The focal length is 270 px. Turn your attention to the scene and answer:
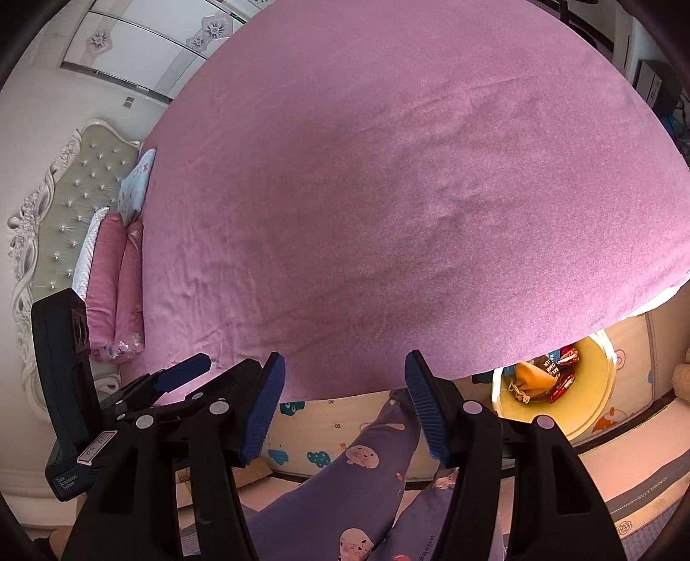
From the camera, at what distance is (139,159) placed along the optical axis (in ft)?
4.518

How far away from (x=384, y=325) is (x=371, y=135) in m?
0.273

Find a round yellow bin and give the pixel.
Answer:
[598, 402]

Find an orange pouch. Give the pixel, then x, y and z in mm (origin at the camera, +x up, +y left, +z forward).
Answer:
(533, 377), at (-216, -468, 500)

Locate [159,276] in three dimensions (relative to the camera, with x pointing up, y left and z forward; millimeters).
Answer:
(45, 654, 778)

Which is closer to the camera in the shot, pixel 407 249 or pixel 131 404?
pixel 131 404

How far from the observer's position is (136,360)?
88.2 centimetres

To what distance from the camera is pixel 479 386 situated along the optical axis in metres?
0.663

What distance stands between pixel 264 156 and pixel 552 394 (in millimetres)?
907

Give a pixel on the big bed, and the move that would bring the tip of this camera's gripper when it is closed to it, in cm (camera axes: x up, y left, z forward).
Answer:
(387, 195), offset (15.7, -5.6, 19.3)

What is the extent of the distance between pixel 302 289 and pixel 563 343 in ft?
1.154

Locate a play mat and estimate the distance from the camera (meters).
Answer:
(311,440), 0.943 meters

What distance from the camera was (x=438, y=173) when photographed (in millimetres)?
285

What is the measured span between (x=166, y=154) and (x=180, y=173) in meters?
0.401

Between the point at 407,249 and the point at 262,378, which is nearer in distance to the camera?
the point at 262,378

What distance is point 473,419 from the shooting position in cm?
6.8

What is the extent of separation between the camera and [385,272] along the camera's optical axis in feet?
1.031

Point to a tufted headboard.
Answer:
(64, 215)

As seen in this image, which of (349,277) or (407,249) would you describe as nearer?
(407,249)

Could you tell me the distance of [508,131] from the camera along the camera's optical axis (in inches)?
9.10

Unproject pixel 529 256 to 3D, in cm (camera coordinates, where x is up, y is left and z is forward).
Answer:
(3.3, -18.9, 21.9)

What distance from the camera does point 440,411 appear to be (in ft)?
0.248
